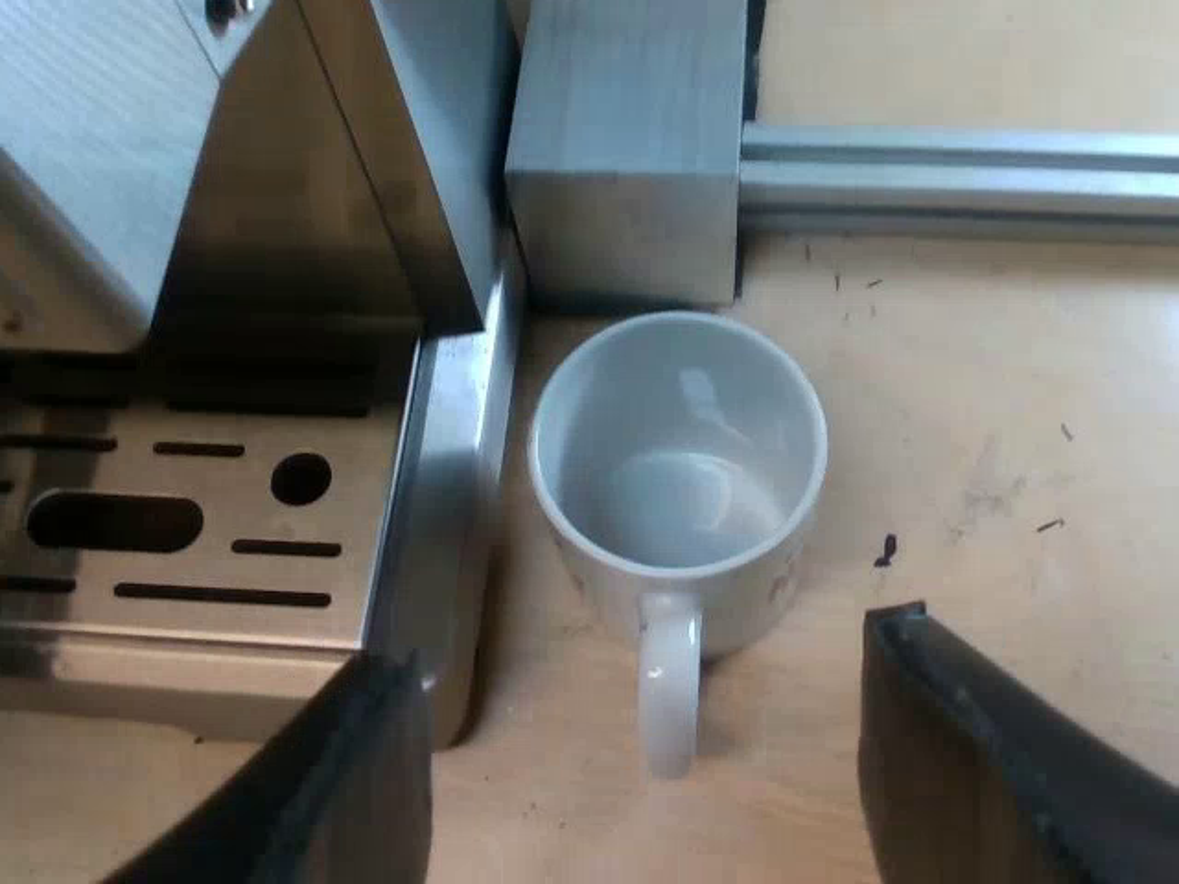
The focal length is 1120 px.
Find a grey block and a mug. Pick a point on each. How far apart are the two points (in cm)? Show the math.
Grey block: at (627, 148), depth: about 37.6 cm
Mug: at (677, 479), depth: about 40.3 cm
Gap in the image plane: about 11.3 cm
Depth gap = 40.3 - 37.6 = 2.7 cm
Straight-line distance = sqrt(gap in the image plane^2 + depth gap^2) = sqrt(11.3^2 + 2.7^2) = 11.6 cm
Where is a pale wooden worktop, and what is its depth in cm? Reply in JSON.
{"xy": [995, 442], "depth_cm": 40.8}
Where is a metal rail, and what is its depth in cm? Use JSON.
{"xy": [957, 175], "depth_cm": 42.2}
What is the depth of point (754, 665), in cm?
38.1
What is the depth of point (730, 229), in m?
0.396
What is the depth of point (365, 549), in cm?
34.9
